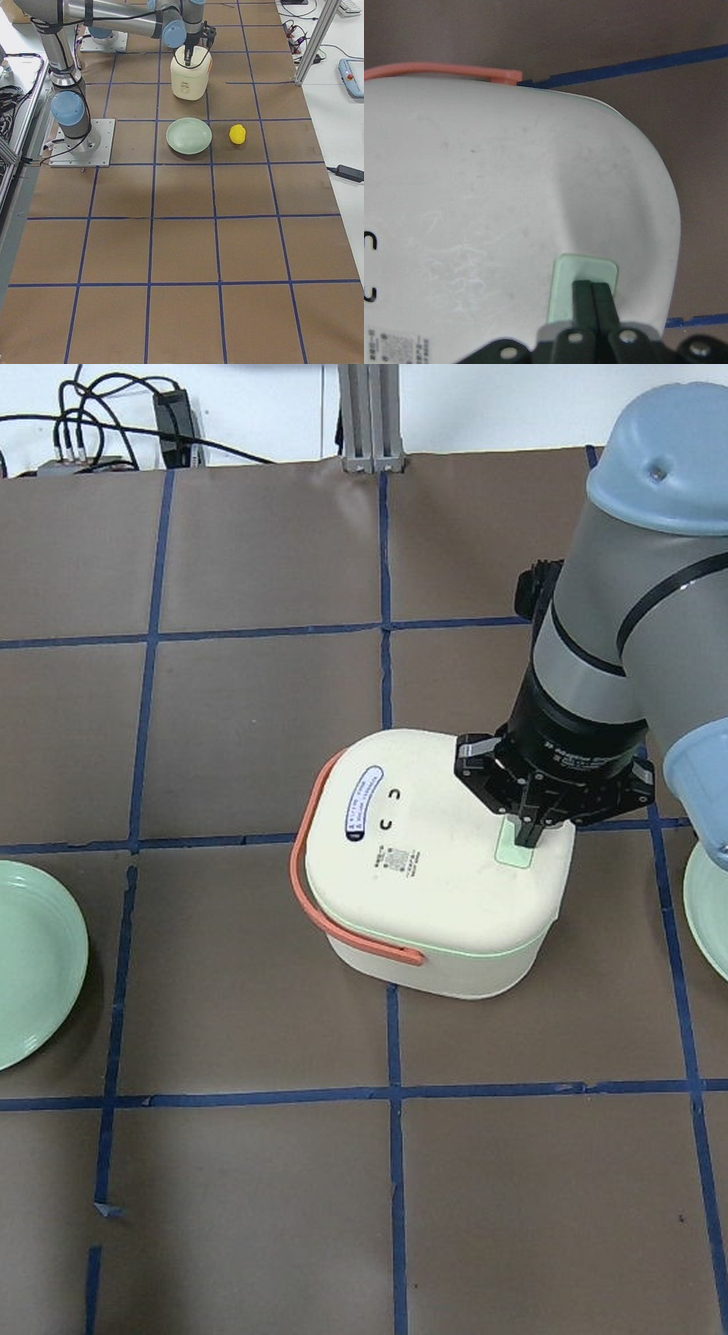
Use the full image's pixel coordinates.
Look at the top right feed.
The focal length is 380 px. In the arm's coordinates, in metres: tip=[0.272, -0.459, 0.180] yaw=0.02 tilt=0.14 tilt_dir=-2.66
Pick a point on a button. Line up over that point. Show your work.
Button: pixel (581, 266)
Where the gripper would land: (602, 200)
Offset right in the picture ~ -0.004 m
Offset up in the picture ~ 0.018 m, after correcting for the viewing angle (in raw pixels, the point is below the landing spot)
Picture right, in the arm's axes = (cos(yaw), sin(yaw)) = (cos(0.02), sin(0.02)) = (1.000, 0.020)
Picture up, in the arm's axes = (-sin(yaw), cos(yaw)) = (-0.020, 1.000)
Move = offset right * picture right + offset up * picture up = -0.004 * (1.000, 0.020) + 0.018 * (-0.020, 1.000) = (-0.004, 0.018) m
Goal = tip + move = (0.272, -0.459) + (-0.004, 0.018) = (0.268, -0.441) m
Length of the move = sqrt((-0.004)**2 + 0.018**2) = 0.018 m
Lined up before moving (within 0.02 m)? 0.018 < 0.02, so yes
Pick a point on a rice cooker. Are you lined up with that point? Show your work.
Rice cooker: pixel (463, 215)
Where the gripper would land: (602, 200)
Offset right in the picture ~ -0.052 m
Offset up in the picture ~ 0.039 m, after correcting for the viewing angle (in raw pixels, the point is below the landing spot)
Picture right, in the arm's axes = (cos(yaw), sin(yaw)) = (cos(0.02), sin(0.02)) = (1.000, 0.020)
Picture up, in the arm's axes = (-sin(yaw), cos(yaw)) = (-0.020, 1.000)
Move = offset right * picture right + offset up * picture up = -0.052 * (1.000, 0.020) + 0.039 * (-0.020, 1.000) = (-0.053, 0.038) m
Goal = tip + move = (0.272, -0.459) + (-0.053, 0.038) = (0.219, -0.421) m
Length of the move = sqrt((-0.053)**2 + 0.038**2) = 0.065 m
Lined up (within 0.02 m)? 0.065 >= 0.02, so no
